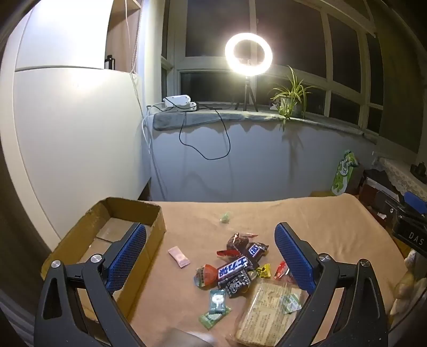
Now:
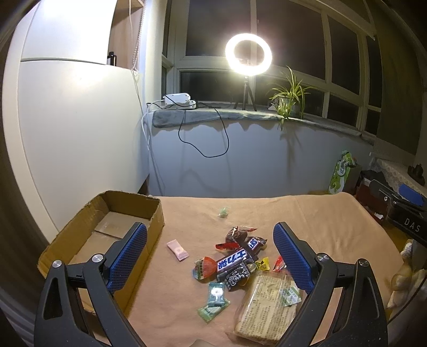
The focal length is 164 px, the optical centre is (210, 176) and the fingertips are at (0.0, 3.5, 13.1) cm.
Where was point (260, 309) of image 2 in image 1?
[260, 317]
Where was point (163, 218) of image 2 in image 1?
[164, 225]
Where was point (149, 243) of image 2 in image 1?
[151, 249]
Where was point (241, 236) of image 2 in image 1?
[242, 242]
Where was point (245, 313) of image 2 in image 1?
[245, 320]
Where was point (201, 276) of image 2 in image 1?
[202, 283]
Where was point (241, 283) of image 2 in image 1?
[242, 290]
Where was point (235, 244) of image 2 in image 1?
[236, 252]
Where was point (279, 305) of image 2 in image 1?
[279, 312]
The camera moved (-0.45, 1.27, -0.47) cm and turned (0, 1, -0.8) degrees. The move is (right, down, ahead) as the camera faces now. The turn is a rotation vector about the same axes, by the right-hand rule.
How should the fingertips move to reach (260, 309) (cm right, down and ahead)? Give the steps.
Same point in image 1: (260, 317)
Lens distortion: too large to triangulate
Depth by eye ≈ 15.2 cm
Right of the camera ≈ 6.4 cm
Down from the camera ≈ 17.1 cm
From the fingertips = (right, down, depth) − fingertips = (6.4, 17.1, 15.2) − (0.0, 3.5, 13.1) = (6.4, 13.6, 2.1) cm
Would closing now pinch that exact spot? no
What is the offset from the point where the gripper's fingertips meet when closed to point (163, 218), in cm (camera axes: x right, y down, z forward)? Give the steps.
Same point in image 1: (164, 225)
Lens distortion: small
Corrected for the turn = (164, 225) rotated by (0, -1, 0.8) degrees = (160, 225)
Parallax in y = 225 − 218 = 7 px, too small to triangulate
Depth by eye ≈ 33.8 cm
Right of the camera ≈ -10.1 cm
Down from the camera ≈ 9.2 cm
From the fingertips = (right, down, depth) − fingertips = (-10.1, 9.2, 33.8) − (0.0, 3.5, 13.1) = (-10.1, 5.7, 20.7) cm
Would closing now pinch that exact spot? no
